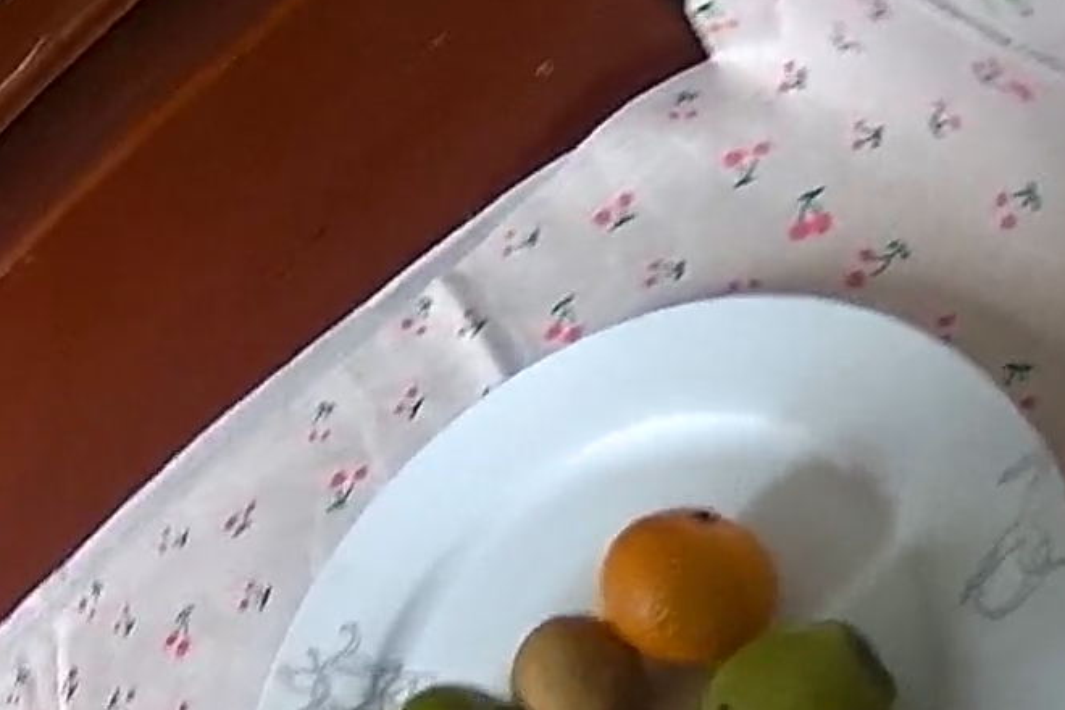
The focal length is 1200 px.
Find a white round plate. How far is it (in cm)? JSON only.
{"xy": [909, 509], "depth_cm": 24.0}
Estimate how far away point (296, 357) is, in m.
0.39
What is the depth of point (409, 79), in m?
0.35
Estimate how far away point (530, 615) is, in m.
0.28
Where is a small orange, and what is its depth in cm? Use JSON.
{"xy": [684, 581], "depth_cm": 23.1}
